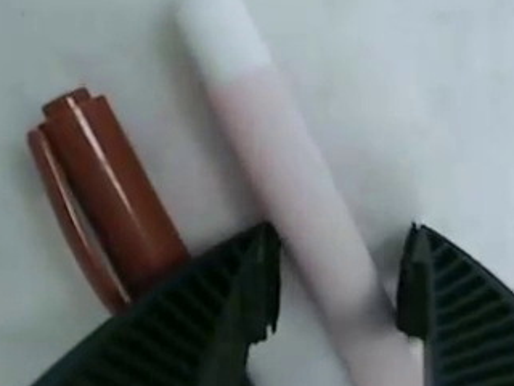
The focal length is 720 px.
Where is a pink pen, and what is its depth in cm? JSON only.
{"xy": [277, 155], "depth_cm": 12.9}
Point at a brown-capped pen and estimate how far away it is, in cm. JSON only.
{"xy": [106, 187], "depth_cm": 12.8}
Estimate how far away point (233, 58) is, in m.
0.127
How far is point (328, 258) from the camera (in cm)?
13.3
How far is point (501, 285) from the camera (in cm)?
11.3
